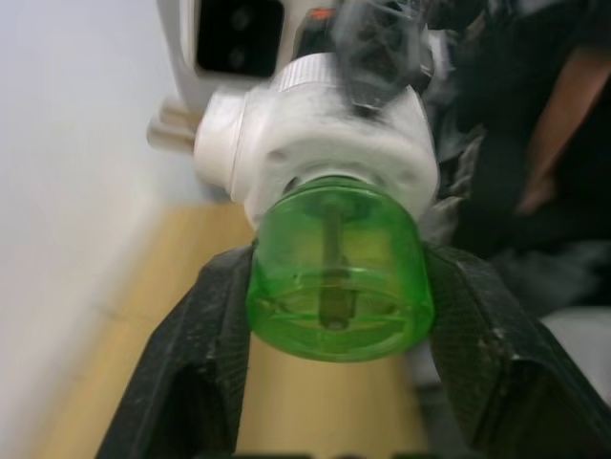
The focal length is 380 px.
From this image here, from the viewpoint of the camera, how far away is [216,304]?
0.229 feet

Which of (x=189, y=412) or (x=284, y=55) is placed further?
(x=284, y=55)

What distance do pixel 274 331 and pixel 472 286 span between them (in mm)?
44

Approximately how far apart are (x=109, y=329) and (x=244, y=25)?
337mm

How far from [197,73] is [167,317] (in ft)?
0.45

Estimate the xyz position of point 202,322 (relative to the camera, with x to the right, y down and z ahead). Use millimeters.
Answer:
(-18, 16, 65)

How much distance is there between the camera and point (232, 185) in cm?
11.3

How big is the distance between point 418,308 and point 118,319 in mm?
388

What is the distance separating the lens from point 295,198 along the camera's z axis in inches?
3.52

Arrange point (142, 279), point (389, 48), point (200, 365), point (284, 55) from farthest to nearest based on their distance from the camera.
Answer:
point (142, 279) > point (284, 55) > point (389, 48) > point (200, 365)

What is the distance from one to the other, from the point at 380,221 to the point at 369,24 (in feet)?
0.19

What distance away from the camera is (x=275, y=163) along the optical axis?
97 mm

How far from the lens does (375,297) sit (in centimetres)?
7.7

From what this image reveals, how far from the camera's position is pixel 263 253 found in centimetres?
8.4

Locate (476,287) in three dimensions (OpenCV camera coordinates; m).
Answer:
(0.032, 0.011, 0.070)

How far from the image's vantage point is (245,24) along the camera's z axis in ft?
0.54

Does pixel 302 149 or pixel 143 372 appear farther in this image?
pixel 302 149

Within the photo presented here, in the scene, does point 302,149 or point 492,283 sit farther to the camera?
point 302,149

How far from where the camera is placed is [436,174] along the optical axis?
0.340ft

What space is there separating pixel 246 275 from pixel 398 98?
0.197ft

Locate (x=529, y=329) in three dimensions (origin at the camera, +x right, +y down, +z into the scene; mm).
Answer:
(37, 17, 62)

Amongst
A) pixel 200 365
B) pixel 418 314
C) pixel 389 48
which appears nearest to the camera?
pixel 200 365

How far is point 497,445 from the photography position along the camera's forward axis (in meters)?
0.07
